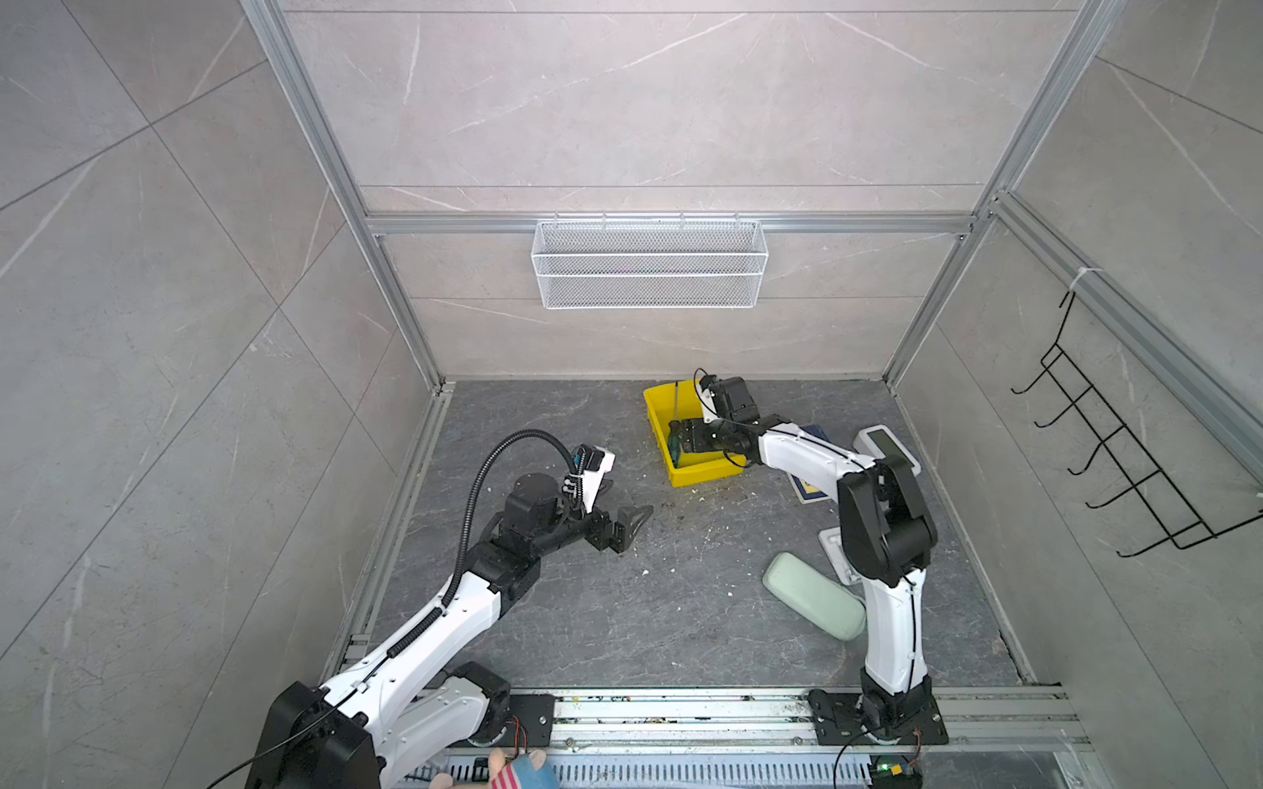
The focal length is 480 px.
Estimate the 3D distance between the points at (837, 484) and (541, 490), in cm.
36.2
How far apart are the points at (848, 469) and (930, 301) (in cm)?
71.5
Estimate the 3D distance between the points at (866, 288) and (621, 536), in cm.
80.6
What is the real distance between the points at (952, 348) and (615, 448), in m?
0.781
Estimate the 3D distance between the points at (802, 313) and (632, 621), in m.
0.773
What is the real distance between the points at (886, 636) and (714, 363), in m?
0.773
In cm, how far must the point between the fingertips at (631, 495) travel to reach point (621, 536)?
10.4
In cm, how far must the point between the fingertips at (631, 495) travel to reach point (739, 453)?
18.6
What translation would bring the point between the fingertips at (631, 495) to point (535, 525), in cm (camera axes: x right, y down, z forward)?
-11.9, 1.3, -16.2
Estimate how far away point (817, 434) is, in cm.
111.0
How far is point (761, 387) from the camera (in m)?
1.220
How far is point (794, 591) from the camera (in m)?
0.856
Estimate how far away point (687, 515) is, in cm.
98.9
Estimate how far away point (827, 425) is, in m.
1.147
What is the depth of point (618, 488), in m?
1.027
